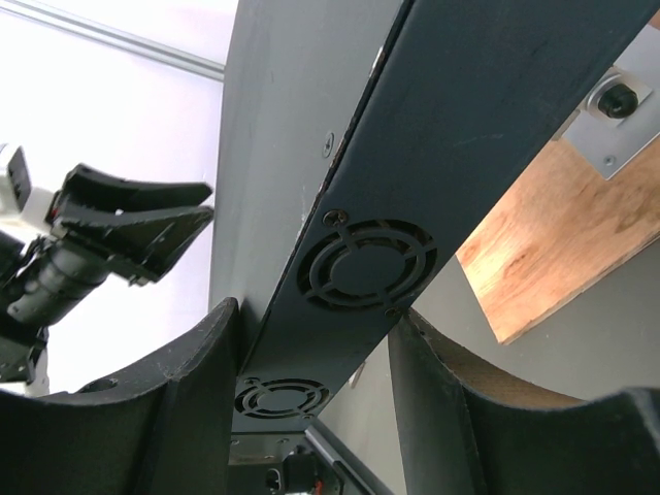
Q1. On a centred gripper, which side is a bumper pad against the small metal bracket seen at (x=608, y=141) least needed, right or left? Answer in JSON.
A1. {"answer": "left"}

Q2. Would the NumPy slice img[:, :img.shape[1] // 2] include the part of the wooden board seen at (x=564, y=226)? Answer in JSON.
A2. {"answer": "no"}

